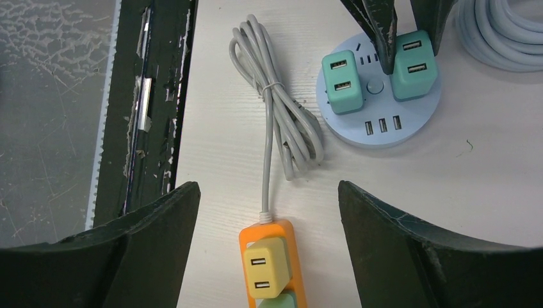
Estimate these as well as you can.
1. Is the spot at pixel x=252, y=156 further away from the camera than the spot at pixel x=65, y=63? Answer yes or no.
No.
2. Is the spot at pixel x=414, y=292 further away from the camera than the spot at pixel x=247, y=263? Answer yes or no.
No.
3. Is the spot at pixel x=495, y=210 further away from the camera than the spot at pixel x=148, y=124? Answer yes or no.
No.
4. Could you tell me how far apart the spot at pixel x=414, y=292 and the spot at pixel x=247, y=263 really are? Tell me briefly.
Roughly 17.0 cm in a straight line.
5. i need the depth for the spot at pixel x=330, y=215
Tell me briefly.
Somewhere near 28.0 cm.
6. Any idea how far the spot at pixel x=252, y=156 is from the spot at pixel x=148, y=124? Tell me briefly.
Roughly 15.4 cm in a straight line.
